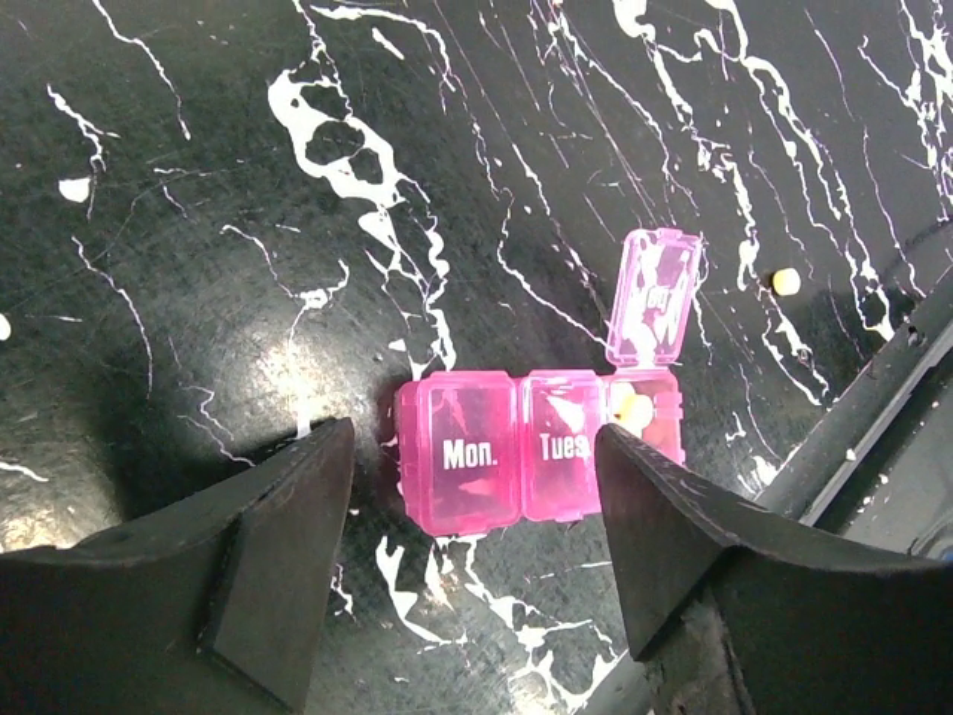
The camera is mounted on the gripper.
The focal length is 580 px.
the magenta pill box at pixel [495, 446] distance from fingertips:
0.7 centimetres.
